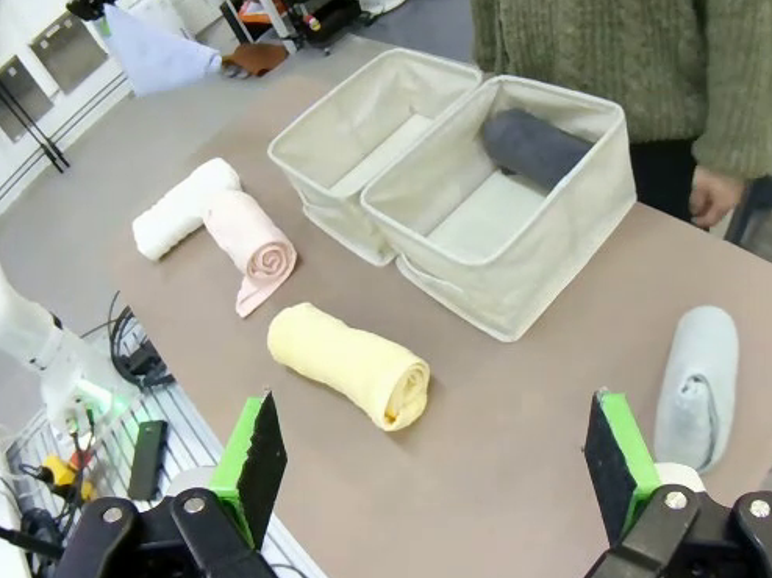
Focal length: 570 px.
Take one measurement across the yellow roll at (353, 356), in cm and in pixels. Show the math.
Physical span ~ 7.5 cm
Edge pixels: (333, 388), (369, 333)
Span in pixels = sqrt((369 - 333)**2 + (388 - 333)**2) = 66 px
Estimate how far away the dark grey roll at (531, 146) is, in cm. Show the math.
Physical span ~ 8.0 cm
Edge pixels: (518, 174), (544, 121)
Span in pixels = sqrt((544 - 518)**2 + (174 - 121)**2) = 59 px
Distance = focal length * physical span / span in pixels = 570 * 8.0 / 59 = 77.3 cm
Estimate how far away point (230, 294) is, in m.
0.854
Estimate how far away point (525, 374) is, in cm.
62.2
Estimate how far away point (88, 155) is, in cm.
346.1
